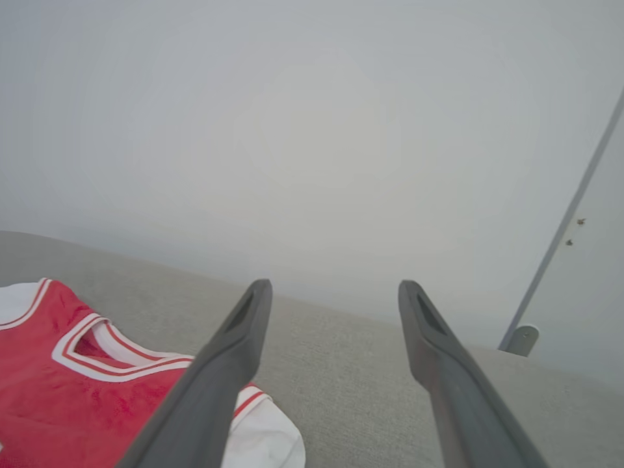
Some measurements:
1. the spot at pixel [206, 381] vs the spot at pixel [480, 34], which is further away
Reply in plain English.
Between the spot at pixel [206, 381] and the spot at pixel [480, 34], the more distant from the lens is the spot at pixel [480, 34].
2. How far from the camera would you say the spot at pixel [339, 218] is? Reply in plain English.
From the look of it, the spot at pixel [339, 218] is 0.535 m from the camera.
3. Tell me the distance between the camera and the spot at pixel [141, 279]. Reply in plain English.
The scene depth at the spot at pixel [141, 279] is 0.474 m.
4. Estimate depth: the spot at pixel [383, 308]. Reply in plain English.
The distance between the lens and the spot at pixel [383, 308] is 0.580 m.
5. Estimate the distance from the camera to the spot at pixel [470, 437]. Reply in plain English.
The distance from the camera to the spot at pixel [470, 437] is 0.056 m.
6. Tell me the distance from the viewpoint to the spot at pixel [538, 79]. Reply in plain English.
The scene depth at the spot at pixel [538, 79] is 0.377 m.
